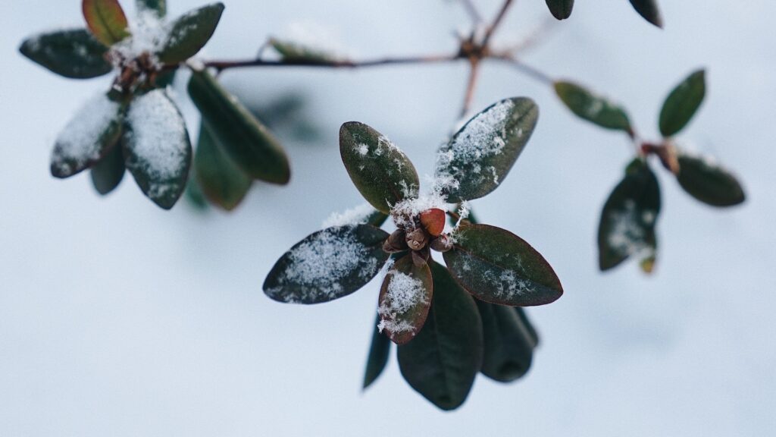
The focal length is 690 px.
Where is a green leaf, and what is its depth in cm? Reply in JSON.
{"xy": [445, 345], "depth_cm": 21.0}
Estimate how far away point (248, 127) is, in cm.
24.1
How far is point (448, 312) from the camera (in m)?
0.210
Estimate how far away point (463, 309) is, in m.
0.209
